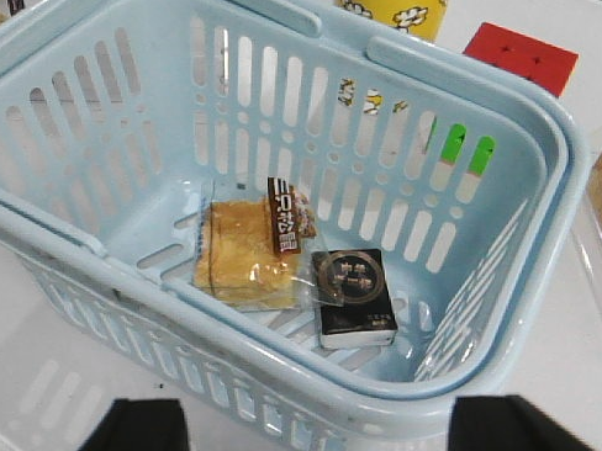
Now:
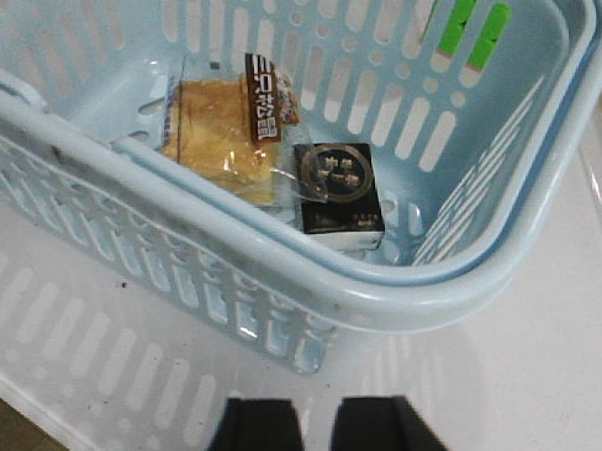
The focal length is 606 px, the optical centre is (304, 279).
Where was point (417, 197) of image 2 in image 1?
[426, 295]
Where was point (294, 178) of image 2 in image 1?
[312, 285]
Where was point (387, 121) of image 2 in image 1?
[395, 229]
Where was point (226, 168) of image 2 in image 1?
[252, 278]
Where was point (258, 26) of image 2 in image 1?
[278, 153]
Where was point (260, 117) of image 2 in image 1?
[282, 232]
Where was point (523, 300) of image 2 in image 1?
[531, 390]
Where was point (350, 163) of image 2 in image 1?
[363, 267]
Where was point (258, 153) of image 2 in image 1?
[280, 264]
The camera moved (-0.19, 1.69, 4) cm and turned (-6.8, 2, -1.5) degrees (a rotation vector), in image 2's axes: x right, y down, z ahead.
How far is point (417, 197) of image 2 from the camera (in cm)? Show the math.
Match in image 1: (426, 295)
Lens distortion: small
Corrected for the turn = (426, 295) rotated by (6.8, -2, 1.5) degrees = (405, 226)
Parallax in y = 226 − 197 = 29 px
Pixels from centre = 226 − 279 = -53 px
Depth = (focal length × move down − pixels from centre × move ahead) / parallax = (606 × 1.69 − (-53) × 4) / 29 = (1024.14 − (-212)) / 29 = 1236.14 / 29 = 42.6 cm
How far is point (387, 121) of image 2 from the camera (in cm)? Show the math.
Match in image 1: (395, 229)
Lens distortion: small
Corrected for the turn = (395, 229) rotated by (6.8, -2, 1.5) degrees = (377, 158)
Parallax in y = 158 − 121 = 37 px
Pixels from centre = 158 − 279 = -121 px
Depth = (focal length × move down − pixels from centre × move ahead) / parallax = (606 × 1.69 − (-121) × 4) / 37 = (1024.14 − (-484)) / 37 = 1508.14 / 37 = 40.8 cm
